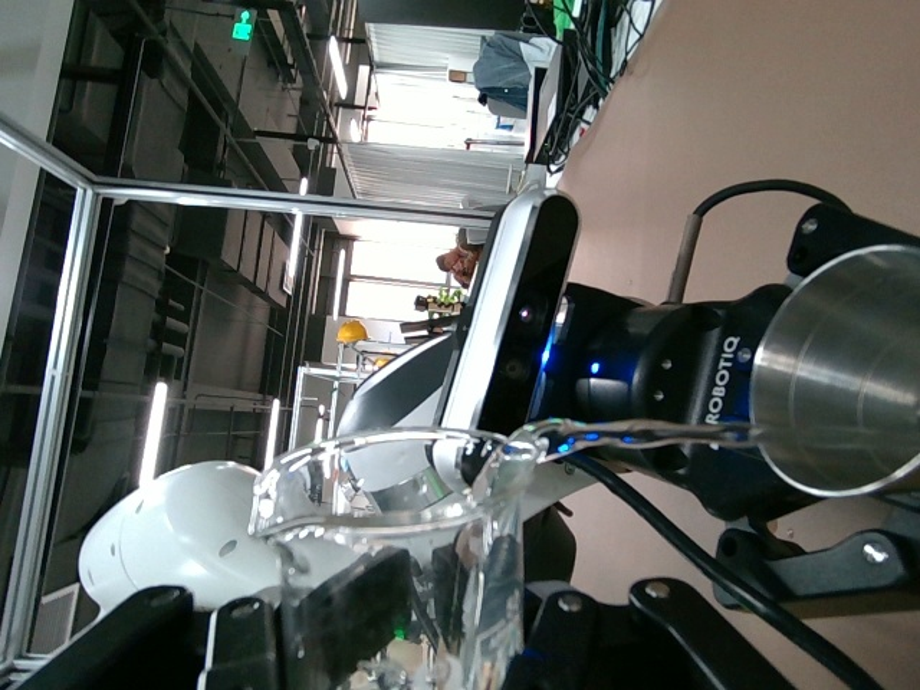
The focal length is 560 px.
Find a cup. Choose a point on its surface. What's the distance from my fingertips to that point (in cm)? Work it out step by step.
Where the fingertips would meet: pixel (426, 549), depth ≈ 16.4 cm
Cup: pixel (400, 597), depth ≈ 10.5 cm
Forward = object depth - fingertip depth = 10.5 - 16.4 = -5.9 cm
Right of the fingertips ≈ -0.1 cm
Down from the fingertips ≈ -1.3 cm
Distance = sqrt(forward^2 + right^2 + down^2) = sqrt((-5.9)^2 + (-0.1)^2 + (-1.3)^2) = 6.0 cm
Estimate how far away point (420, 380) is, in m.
0.312
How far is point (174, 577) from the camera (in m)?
0.426
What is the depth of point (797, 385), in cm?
12.7
